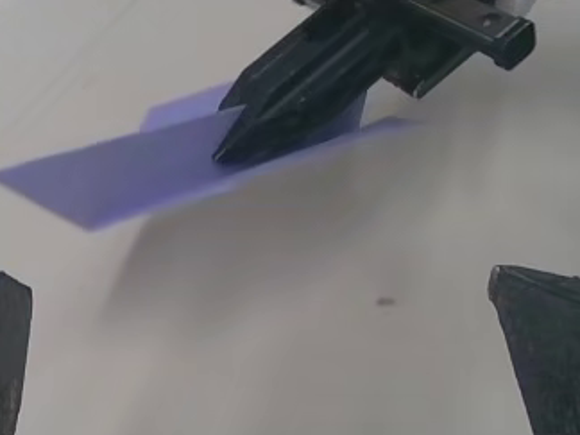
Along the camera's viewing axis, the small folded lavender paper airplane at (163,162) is 23.0 cm out.
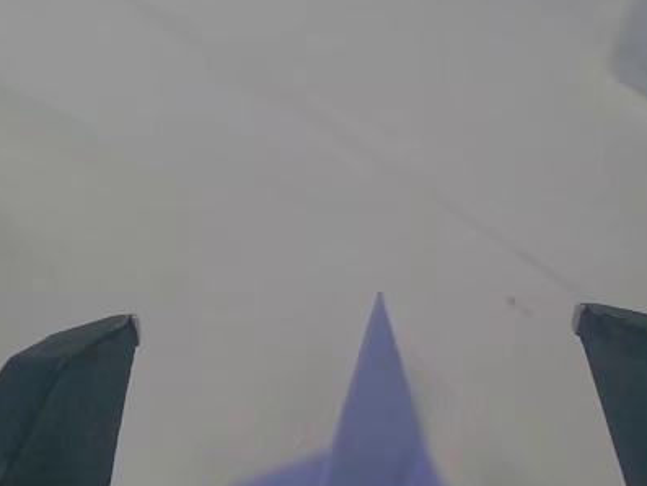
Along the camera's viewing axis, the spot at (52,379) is 7.1 cm out.
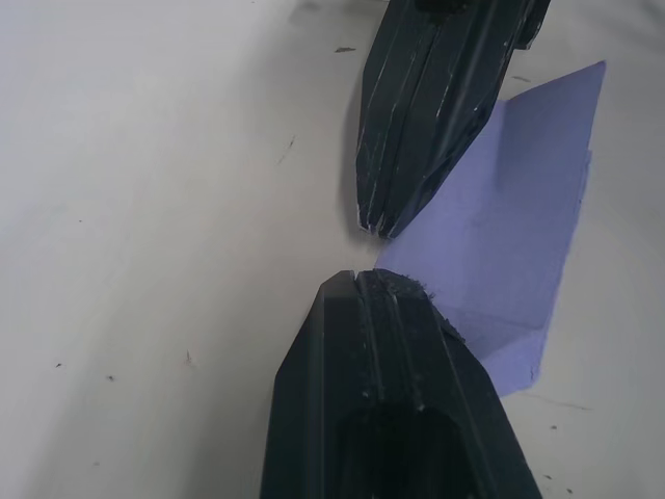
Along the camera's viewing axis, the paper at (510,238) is 10.0 cm out.
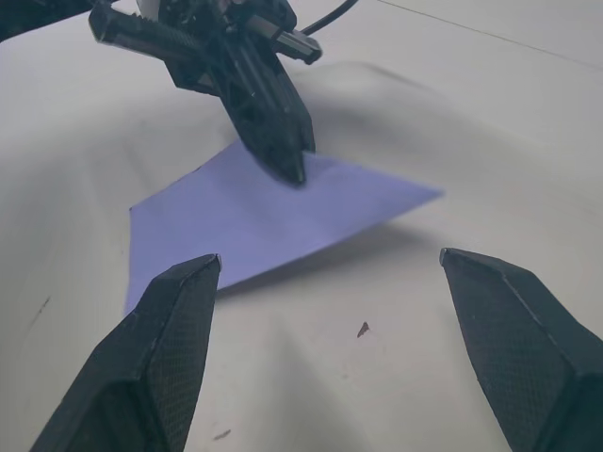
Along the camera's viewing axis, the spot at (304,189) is 17.1 cm out.
